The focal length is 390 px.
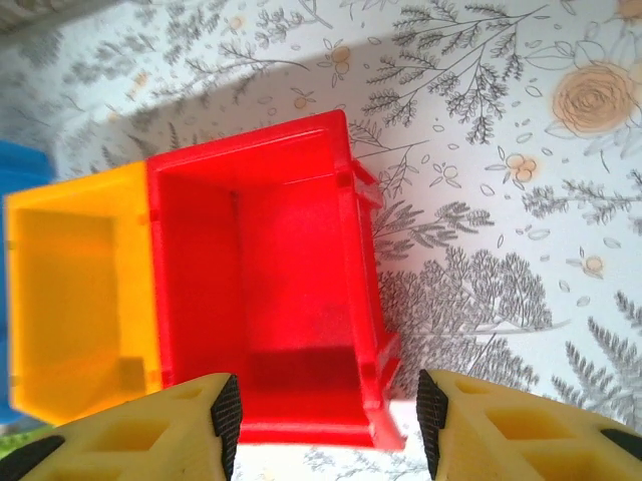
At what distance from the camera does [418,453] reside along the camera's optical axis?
0.789 ft

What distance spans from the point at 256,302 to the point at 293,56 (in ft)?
0.588

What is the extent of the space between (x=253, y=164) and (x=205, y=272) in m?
0.074

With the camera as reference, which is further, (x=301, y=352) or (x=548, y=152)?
(x=301, y=352)

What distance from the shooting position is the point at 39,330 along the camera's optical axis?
0.858ft

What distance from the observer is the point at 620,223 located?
0.212m

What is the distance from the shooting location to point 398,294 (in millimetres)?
250

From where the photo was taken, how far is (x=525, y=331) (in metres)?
0.224

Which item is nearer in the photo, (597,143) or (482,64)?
(597,143)

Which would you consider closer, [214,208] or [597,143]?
[597,143]

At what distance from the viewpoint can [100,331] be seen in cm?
30.2

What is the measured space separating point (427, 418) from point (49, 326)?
0.279 metres

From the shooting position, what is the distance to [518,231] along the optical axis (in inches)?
8.99

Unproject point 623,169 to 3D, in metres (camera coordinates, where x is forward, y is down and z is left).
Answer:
(0.212, -0.039, -0.164)

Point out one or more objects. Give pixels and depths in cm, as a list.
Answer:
- red bin (271, 291): 27.6 cm
- yellow-orange bin (69, 301): 28.1 cm

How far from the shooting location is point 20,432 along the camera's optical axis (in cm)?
34.0

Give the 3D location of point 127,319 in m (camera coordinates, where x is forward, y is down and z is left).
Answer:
(0.316, 0.064, 0.159)

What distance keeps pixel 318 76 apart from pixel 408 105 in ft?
0.226
